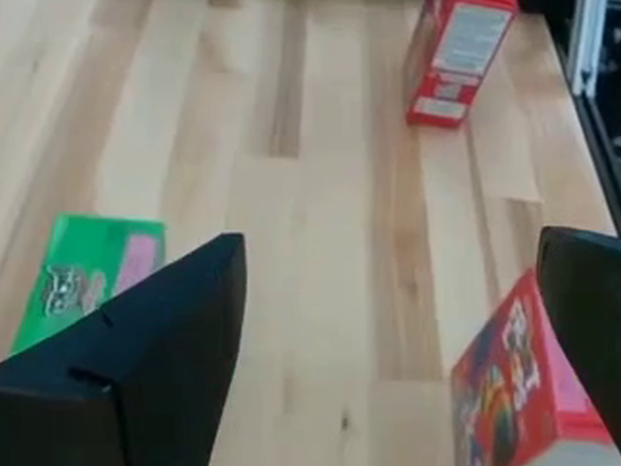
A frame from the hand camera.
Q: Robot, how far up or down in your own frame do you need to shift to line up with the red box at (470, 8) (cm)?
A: Just 0.6 cm up.
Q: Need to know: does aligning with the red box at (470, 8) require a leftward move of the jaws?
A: no
